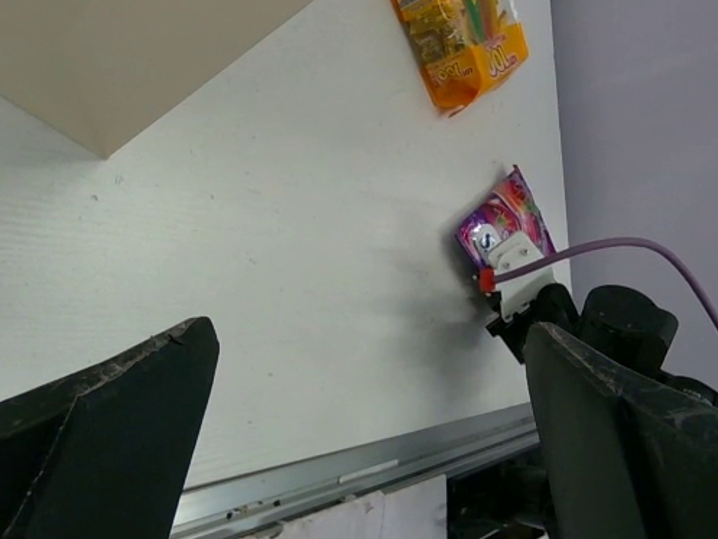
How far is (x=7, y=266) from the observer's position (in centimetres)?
32.3

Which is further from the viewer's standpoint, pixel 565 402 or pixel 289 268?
pixel 289 268

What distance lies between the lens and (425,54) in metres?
0.59

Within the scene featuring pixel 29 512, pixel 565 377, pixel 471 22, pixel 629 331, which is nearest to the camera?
pixel 29 512

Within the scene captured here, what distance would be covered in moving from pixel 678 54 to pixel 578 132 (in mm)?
169

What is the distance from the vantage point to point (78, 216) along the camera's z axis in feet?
1.15

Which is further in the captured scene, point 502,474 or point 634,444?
point 502,474

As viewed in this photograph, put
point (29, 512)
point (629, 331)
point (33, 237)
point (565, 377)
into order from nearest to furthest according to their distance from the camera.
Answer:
point (29, 512)
point (565, 377)
point (33, 237)
point (629, 331)

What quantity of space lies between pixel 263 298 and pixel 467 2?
37.4cm

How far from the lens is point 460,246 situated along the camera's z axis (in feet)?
2.06

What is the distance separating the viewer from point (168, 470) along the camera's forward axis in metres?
0.12

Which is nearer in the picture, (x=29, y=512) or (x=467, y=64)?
(x=29, y=512)

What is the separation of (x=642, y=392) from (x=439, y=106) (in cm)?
56.2

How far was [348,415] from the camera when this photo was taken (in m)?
0.49

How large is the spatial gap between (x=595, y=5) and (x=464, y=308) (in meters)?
0.57

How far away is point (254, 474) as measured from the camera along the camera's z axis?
16.55 inches

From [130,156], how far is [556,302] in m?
0.38

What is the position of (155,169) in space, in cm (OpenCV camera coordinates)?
(-13.7, -6.7, 38.8)

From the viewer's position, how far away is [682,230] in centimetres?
76.1

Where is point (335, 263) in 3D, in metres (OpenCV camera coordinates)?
(-0.019, -0.005, 0.494)

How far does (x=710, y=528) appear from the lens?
0.06m

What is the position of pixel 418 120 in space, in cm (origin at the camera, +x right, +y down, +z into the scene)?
(6.3, -15.6, 59.3)

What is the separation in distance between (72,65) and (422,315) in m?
0.38
